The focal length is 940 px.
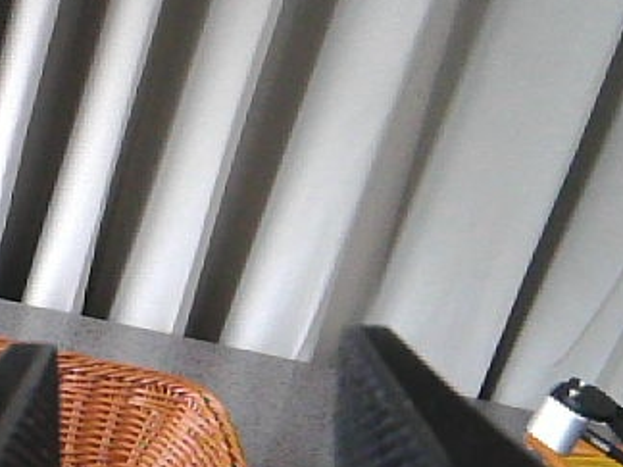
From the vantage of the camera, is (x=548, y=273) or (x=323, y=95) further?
(x=548, y=273)

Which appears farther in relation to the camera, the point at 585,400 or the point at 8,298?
the point at 8,298

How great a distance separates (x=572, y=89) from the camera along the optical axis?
33.16 inches

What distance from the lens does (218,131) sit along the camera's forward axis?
30.96 inches

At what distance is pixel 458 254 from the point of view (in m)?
0.89

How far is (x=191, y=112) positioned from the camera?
31.00 inches

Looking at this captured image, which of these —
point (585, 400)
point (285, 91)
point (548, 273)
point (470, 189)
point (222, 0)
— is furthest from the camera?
point (548, 273)

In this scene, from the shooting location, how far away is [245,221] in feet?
2.78

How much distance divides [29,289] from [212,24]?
0.920 ft

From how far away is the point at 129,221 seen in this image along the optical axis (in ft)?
2.71

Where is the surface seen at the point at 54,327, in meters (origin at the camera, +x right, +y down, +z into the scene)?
(-0.212, 0.078, 0.770)

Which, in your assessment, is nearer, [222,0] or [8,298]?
[222,0]

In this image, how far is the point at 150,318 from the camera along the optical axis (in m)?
0.84

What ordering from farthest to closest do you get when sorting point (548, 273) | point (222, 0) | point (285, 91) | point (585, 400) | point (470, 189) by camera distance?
point (548, 273) > point (470, 189) > point (285, 91) > point (222, 0) > point (585, 400)

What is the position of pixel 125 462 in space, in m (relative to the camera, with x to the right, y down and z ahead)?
(-0.116, 0.142, 0.594)

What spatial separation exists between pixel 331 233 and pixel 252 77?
159 millimetres

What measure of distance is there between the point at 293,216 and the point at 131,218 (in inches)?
5.64

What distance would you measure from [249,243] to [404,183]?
0.15 meters

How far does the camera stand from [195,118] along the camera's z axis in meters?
0.79

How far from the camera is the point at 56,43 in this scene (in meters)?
0.74

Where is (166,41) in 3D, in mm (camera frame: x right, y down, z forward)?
(-121, -161, 776)

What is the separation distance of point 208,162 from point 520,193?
0.28 metres

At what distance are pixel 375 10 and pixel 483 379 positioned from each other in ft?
1.29
